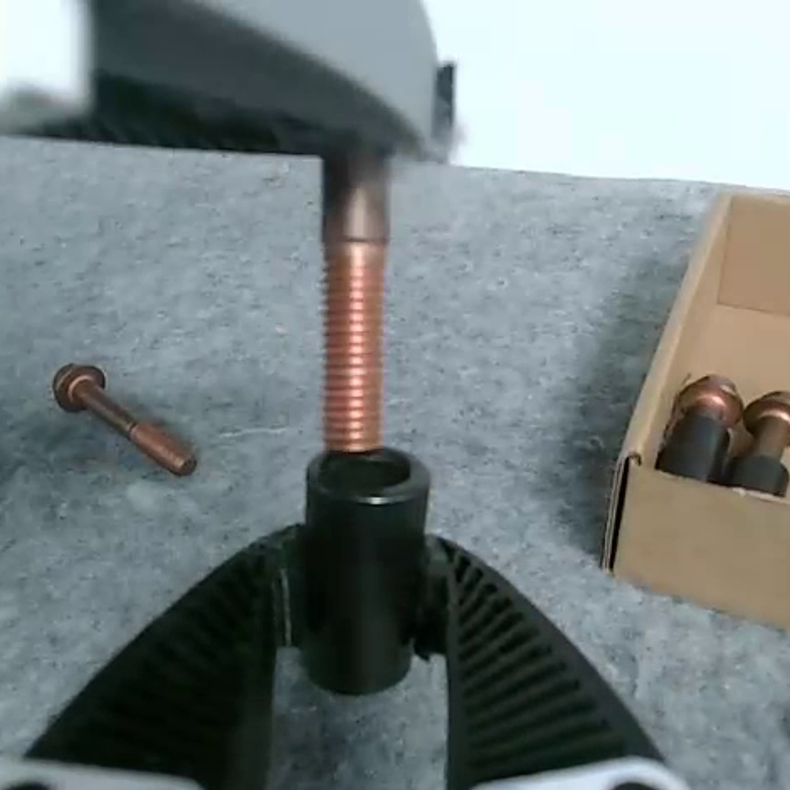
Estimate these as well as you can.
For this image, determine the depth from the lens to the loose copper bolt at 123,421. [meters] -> 0.268
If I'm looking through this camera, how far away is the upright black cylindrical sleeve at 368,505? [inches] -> 4.2
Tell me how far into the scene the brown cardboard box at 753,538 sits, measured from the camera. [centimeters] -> 18.5
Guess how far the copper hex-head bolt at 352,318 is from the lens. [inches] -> 4.4
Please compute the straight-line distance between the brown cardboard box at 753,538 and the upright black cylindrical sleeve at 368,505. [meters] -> 0.120
